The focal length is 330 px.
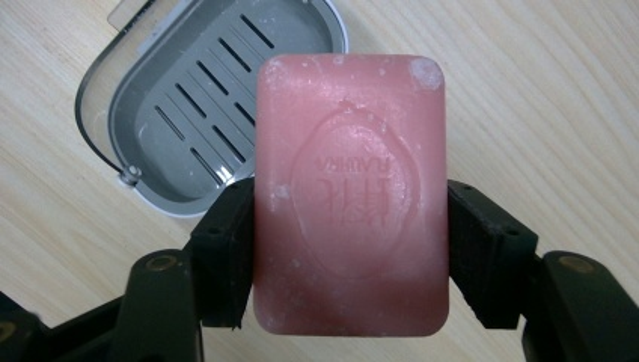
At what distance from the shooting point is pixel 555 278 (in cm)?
6.2

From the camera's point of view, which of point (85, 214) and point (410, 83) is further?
point (85, 214)

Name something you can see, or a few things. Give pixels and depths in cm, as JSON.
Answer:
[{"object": "grey slotted soap dish", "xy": [204, 106], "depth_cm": 16.9}]

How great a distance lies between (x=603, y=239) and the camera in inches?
8.73

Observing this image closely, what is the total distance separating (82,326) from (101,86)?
0.586ft

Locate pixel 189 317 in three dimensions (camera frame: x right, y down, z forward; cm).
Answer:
(-2.1, 2.3, 5.4)

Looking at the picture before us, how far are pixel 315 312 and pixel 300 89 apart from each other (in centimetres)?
5.8

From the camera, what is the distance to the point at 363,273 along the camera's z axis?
3.30 inches

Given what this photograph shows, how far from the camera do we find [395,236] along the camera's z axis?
8.3cm

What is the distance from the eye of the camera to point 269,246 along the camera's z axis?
0.085 meters

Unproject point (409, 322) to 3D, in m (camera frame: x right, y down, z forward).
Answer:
(0.023, 0.037, 0.085)

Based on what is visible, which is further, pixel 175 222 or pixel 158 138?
pixel 175 222

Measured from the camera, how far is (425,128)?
8.3cm

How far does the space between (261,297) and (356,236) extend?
3.0 centimetres

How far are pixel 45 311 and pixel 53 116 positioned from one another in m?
0.132

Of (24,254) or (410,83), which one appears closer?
(410,83)

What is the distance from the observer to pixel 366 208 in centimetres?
8.3

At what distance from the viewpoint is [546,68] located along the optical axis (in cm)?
20.2
